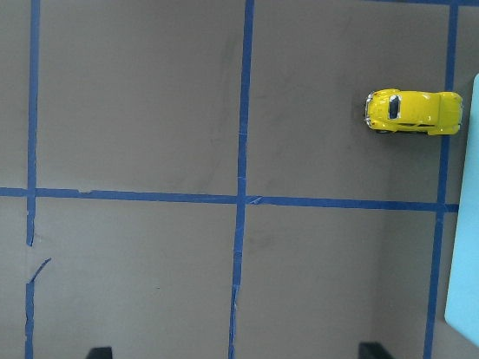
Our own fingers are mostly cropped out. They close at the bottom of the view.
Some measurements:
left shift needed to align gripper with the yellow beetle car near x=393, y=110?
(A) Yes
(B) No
B
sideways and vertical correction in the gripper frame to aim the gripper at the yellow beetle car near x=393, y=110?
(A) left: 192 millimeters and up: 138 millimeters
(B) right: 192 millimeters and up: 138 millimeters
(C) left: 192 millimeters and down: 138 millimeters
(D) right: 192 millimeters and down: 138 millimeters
B
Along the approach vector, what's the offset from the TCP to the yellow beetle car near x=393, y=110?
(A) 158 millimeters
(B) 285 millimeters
B
